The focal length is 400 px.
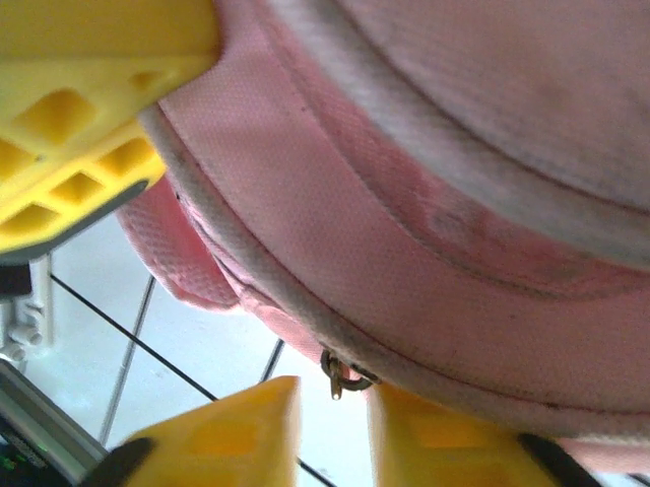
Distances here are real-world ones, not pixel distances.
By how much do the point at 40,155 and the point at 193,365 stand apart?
0.221 metres

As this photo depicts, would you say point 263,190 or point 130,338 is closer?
point 263,190

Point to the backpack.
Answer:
(457, 253)

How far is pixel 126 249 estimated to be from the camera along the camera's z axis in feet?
0.886

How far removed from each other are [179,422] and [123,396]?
26.2cm

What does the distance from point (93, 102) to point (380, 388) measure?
0.072 meters

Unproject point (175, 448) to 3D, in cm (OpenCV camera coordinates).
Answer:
(-2.3, 3.1, 6.1)

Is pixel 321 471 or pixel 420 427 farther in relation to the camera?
pixel 321 471

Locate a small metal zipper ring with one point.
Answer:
[341,376]

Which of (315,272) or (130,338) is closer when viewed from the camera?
(315,272)

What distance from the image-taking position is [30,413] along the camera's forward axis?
335 mm

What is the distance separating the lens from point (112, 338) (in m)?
0.286

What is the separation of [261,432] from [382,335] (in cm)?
2.7

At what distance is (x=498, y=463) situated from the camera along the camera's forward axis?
5.7cm

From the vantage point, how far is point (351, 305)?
74 mm

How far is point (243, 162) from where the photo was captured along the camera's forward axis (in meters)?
0.074

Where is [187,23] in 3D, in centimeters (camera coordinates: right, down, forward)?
(-2.3, -3.8, 6.7)

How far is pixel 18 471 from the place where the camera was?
0.323 metres

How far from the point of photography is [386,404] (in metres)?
0.074
